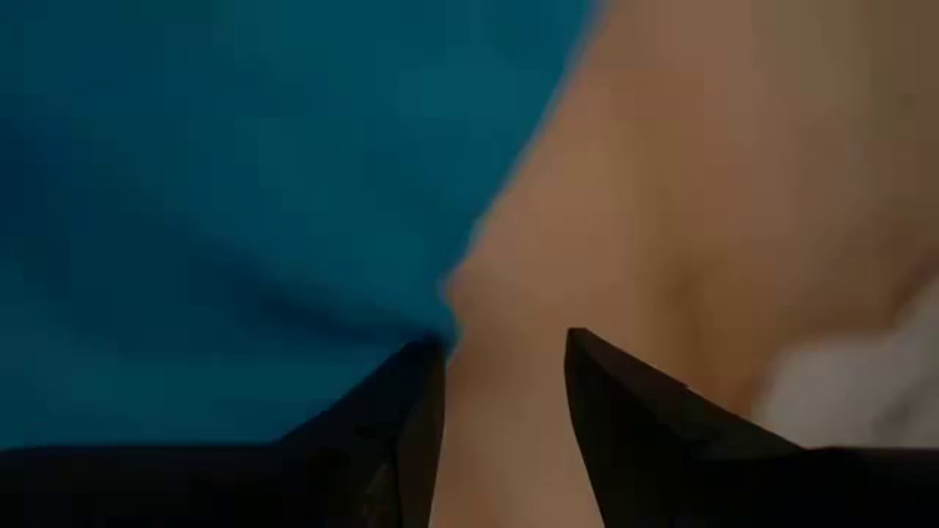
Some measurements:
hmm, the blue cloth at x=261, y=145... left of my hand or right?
left
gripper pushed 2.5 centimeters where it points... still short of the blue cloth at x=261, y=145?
no
